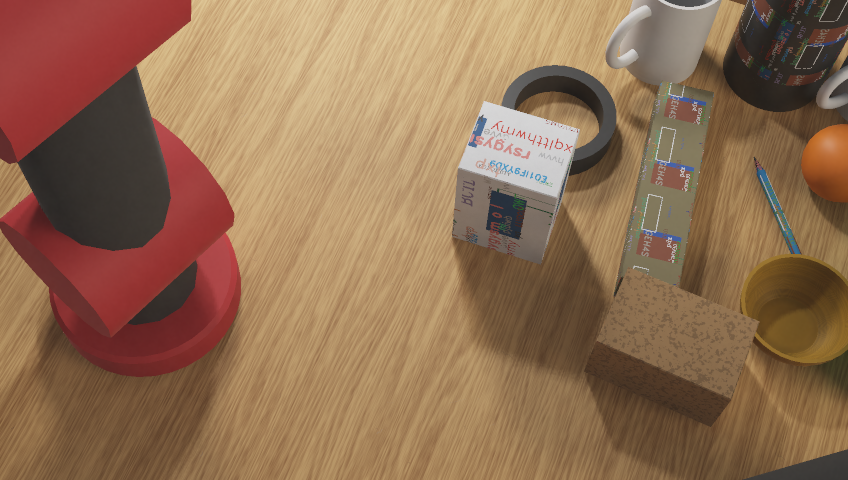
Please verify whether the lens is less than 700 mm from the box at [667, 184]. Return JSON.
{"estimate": false}
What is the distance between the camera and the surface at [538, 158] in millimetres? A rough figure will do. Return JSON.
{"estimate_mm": 853}
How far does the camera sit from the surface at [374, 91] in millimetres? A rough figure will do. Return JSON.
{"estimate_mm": 1010}
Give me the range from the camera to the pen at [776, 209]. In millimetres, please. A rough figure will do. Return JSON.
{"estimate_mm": 955}
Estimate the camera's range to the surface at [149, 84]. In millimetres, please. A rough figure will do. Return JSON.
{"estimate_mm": 1009}
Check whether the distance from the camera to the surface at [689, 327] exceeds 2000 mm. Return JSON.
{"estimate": false}
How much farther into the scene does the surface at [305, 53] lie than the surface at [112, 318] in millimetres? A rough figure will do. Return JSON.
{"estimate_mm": 255}
